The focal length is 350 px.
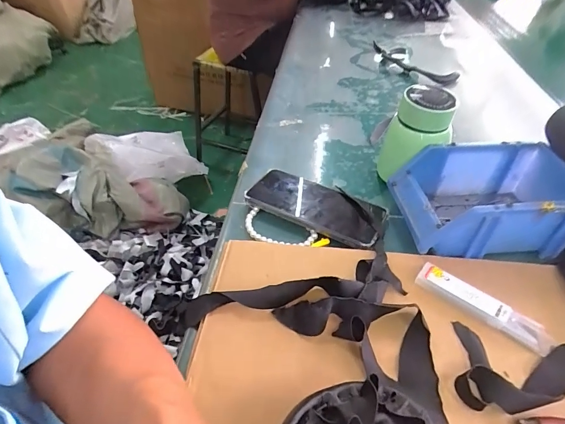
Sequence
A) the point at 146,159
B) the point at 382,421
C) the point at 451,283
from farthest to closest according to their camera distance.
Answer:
the point at 146,159
the point at 451,283
the point at 382,421

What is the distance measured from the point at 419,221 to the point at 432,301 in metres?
0.089

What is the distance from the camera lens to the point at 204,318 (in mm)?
316

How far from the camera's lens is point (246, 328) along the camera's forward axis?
0.310 m

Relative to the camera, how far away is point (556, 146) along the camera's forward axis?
406 millimetres

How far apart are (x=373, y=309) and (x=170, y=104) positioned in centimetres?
234.9

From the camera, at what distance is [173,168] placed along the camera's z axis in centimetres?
145.2

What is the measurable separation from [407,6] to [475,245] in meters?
0.978

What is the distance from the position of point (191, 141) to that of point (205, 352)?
200.8 centimetres

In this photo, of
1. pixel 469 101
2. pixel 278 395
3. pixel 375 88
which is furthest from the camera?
pixel 469 101

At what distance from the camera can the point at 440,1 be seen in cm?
116.7

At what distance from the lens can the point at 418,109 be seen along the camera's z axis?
0.401 metres

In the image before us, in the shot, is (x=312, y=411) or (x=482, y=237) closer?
(x=312, y=411)

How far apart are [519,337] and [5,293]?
36.6 centimetres

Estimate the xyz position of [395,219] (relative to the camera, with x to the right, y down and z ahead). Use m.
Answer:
(0.137, 0.009, 0.423)

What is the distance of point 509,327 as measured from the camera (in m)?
0.298

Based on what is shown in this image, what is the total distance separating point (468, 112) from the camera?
1215 millimetres

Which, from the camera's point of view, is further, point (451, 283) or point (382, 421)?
point (451, 283)

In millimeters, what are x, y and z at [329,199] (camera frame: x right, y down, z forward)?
(58, -15, 425)

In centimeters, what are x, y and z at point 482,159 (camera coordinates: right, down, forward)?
(24.4, -6.4, 42.4)

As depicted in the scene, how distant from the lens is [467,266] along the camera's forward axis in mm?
356

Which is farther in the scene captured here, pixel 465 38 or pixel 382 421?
pixel 465 38

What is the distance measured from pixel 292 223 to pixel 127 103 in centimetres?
246.7
